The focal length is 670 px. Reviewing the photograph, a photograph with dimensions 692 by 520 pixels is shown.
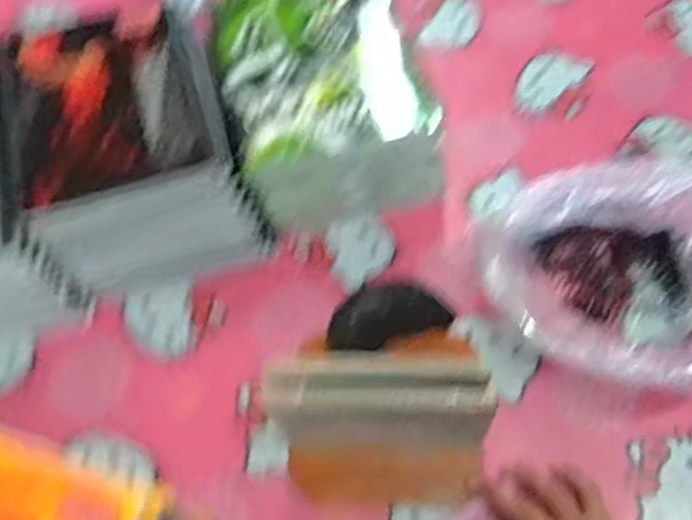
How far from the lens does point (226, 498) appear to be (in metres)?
0.506

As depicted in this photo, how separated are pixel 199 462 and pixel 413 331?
196 millimetres

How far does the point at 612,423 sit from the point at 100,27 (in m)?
0.534

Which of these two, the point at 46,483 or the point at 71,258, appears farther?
the point at 71,258

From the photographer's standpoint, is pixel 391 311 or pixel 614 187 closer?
pixel 614 187

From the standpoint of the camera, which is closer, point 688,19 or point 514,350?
point 514,350

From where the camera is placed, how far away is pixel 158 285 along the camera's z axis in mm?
593

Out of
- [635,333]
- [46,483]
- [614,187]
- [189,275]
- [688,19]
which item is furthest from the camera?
[688,19]

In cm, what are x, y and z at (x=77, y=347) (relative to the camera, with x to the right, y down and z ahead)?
(-22.8, 7.5, 59.2)

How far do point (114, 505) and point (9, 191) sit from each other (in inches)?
10.00

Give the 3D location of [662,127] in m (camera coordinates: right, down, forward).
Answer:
(0.301, -0.126, 0.618)

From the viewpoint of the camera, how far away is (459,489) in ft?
1.606

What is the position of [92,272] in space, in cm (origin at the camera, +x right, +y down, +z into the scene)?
(-20.4, 1.2, 56.4)

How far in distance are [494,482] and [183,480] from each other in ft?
0.775

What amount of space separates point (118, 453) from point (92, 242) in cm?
16.5

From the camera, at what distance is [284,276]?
595 mm

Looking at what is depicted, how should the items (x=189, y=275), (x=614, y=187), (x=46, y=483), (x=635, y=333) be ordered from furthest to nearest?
(x=189, y=275)
(x=635, y=333)
(x=614, y=187)
(x=46, y=483)

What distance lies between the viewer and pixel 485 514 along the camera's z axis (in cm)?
47.7

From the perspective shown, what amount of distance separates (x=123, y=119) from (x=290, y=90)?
131 millimetres

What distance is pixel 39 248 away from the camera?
1.729 feet

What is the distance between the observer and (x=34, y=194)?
516 mm

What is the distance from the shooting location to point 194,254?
58.5cm

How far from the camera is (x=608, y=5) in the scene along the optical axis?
0.724m
